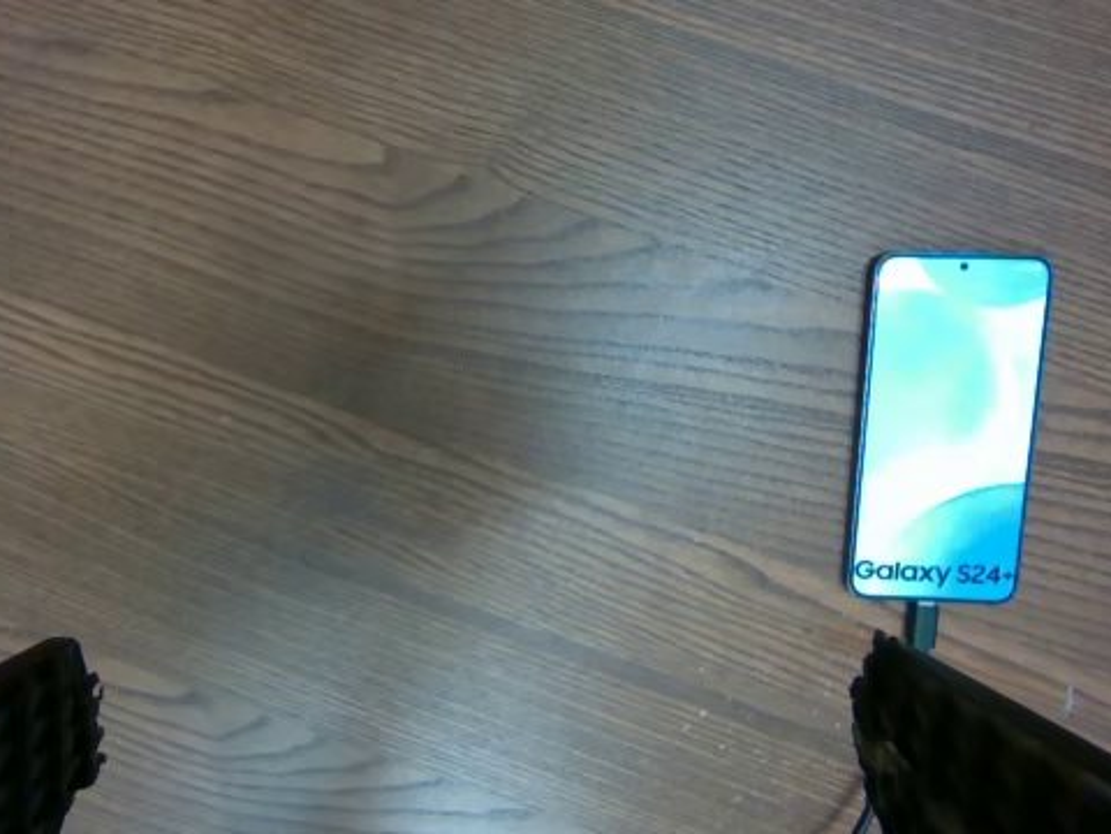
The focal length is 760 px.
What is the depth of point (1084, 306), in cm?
33.3
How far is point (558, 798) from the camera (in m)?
0.38
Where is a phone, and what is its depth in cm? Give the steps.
Position in the image: (959, 304)
Edges: (934, 602), (963, 253)
Apparent size = √((963 − 934)² + (602 − 253)²) = 350 px
Physical size ≈ 15.8 cm
Distance from the camera = focal length × physical size ÷ apparent size = 760 × 15.8 ÷ 350 = 34.3 cm
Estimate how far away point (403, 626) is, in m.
0.37
